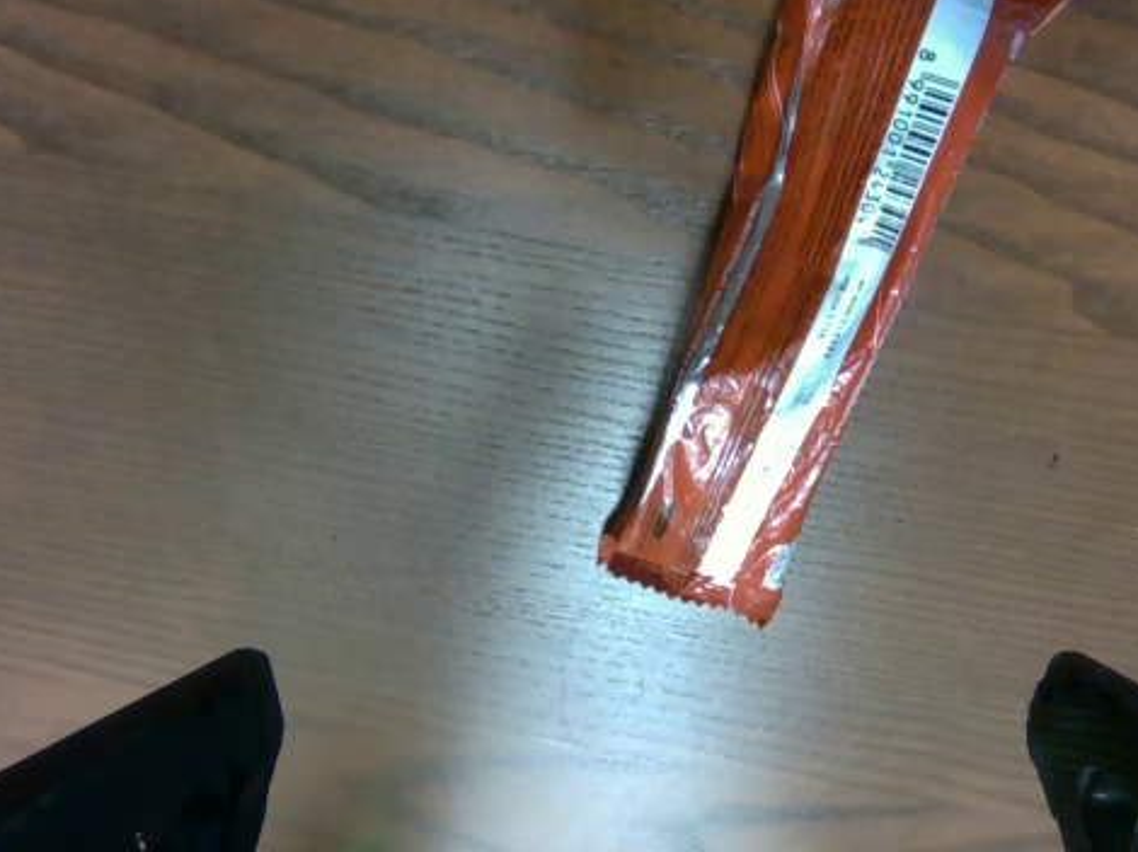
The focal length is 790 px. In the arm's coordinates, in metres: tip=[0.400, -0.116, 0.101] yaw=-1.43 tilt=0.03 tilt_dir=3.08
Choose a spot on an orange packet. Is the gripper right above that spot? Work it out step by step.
Orange packet: pixel (897, 49)
Spot straight below the gripper: (652, 342)
Error right in the picture ≈ 0.042 m
Error up in the picture ≈ 0.068 m
Picture right, in the arm's axes = (cos(yaw), sin(yaw)) = (cos(-1.43), sin(-1.43)) = (0.140, -0.990)
Picture up, in the arm's axes = (-sin(yaw), cos(yaw)) = (0.990, 0.140)
Move = error right · picture right + error up · picture up = 0.042 · (0.140, -0.990) + 0.068 · (0.990, 0.140) = (0.073, -0.032) m
Target = tip + move = (0.400, -0.116) + (0.073, -0.032) = (0.473, -0.148) m
Length of the move = √(0.073² + (-0.032)²) = 0.080 m
Lined up (within 0.02 m)? 0.080 ≥ 0.02, so no
